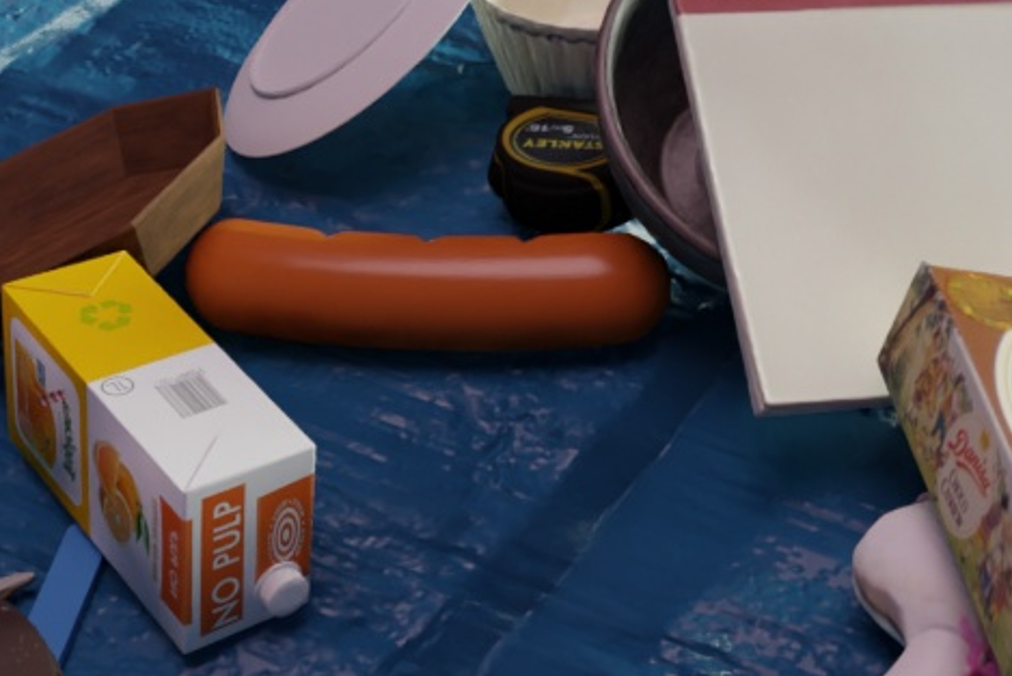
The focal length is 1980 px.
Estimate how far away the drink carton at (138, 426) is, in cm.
58.8
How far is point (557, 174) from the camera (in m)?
0.71
